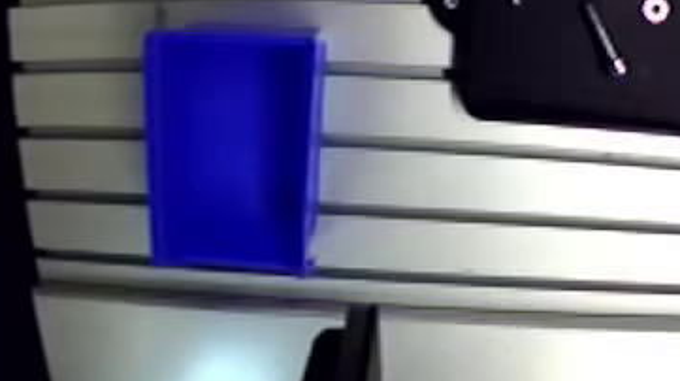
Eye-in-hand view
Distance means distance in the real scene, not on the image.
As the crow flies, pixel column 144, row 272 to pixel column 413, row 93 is 0.247 meters.
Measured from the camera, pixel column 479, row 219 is 0.507 meters away.
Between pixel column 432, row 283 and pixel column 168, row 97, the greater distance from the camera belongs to pixel column 432, row 283.
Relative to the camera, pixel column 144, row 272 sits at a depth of 0.546 meters.
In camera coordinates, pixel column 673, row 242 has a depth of 0.494 meters.
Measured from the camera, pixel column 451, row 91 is 0.475 meters away.
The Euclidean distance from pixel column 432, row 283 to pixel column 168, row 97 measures 0.232 meters.
